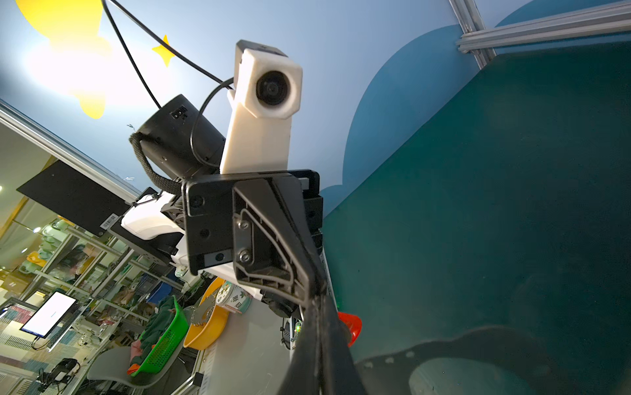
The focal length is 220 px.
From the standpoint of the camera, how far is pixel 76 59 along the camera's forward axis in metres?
0.538

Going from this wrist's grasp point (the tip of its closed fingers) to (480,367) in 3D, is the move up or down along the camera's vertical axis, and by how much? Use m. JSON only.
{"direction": "down", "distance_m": 0.170}

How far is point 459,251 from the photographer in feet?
1.244

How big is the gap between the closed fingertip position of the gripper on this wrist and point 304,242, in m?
0.028

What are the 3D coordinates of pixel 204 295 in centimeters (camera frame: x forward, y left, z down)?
(90.4, 46.2, 44.1)

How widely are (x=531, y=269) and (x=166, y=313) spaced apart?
1.439 m

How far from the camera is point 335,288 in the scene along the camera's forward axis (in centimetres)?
52.8

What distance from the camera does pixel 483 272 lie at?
1.105 ft

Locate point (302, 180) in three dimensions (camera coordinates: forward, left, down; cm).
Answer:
(17.3, 1.2, 0.0)

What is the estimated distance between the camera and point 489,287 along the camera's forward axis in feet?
1.052

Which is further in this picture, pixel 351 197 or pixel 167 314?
pixel 167 314

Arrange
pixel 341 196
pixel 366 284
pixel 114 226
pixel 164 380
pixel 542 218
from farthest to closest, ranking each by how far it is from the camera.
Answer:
pixel 164 380 > pixel 341 196 > pixel 366 284 > pixel 114 226 > pixel 542 218

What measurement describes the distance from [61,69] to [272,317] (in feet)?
2.611

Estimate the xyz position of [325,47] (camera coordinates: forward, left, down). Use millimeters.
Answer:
(608, -22, -338)

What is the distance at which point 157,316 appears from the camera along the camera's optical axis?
1136 millimetres

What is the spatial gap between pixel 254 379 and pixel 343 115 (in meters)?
0.685

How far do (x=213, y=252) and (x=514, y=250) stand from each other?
40.6 cm

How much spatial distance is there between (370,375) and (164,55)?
0.787 metres

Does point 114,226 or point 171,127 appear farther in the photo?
point 114,226

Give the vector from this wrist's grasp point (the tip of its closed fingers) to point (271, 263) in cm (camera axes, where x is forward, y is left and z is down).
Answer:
(4.5, 2.8, -0.2)

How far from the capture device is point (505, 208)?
371mm

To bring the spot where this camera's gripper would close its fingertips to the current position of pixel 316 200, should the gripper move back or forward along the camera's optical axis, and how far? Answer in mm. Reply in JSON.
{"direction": "forward", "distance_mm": 79}

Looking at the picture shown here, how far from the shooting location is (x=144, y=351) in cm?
103.4

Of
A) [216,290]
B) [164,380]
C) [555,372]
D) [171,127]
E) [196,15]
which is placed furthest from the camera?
[164,380]

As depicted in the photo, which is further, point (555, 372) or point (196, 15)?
point (196, 15)

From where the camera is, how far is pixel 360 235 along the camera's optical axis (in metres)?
0.575

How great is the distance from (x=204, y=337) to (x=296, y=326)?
402 millimetres
